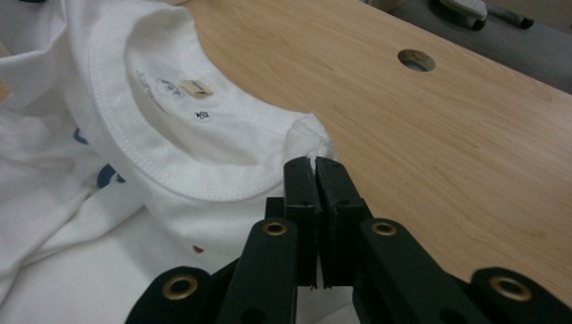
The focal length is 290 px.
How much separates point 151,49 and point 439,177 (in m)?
0.250

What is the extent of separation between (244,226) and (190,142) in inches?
1.97

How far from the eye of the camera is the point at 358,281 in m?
0.074

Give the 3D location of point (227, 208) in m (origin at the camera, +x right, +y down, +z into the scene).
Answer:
(-0.022, 0.018, 0.112)

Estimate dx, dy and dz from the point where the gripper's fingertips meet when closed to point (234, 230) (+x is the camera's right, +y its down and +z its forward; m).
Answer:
(-0.029, 0.020, 0.001)

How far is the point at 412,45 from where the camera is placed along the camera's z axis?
0.402 metres

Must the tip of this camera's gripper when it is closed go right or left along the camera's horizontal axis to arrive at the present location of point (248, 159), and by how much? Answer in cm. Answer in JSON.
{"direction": "left", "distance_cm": 2.5}

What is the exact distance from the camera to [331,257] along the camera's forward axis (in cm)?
7.7

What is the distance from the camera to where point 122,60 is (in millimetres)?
131

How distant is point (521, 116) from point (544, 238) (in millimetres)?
157

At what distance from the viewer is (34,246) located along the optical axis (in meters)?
0.189

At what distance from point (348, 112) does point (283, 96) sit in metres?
0.071

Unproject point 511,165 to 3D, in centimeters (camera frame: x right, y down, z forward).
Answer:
(22.1, 0.4, 28.4)

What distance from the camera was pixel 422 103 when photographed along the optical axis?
1.080 ft

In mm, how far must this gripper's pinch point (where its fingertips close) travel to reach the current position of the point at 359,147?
179

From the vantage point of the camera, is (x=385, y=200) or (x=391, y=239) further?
(x=385, y=200)

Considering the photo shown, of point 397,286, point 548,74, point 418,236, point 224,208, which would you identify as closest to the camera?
point 397,286

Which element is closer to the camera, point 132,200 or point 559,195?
point 132,200

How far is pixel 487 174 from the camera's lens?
0.274 m

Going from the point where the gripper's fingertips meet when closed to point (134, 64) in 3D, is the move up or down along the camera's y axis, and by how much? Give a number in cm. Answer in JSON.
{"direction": "up", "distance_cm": 5.3}

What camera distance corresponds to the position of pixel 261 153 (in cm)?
12.5

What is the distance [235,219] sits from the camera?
11.4 cm

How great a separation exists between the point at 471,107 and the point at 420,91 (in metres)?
0.059

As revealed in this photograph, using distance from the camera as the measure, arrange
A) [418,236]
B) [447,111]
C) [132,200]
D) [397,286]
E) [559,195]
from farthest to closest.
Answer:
[447,111]
[559,195]
[418,236]
[132,200]
[397,286]

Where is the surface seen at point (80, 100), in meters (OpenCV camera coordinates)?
(-0.101, -0.030, 0.143)

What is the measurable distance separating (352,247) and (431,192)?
0.212 meters
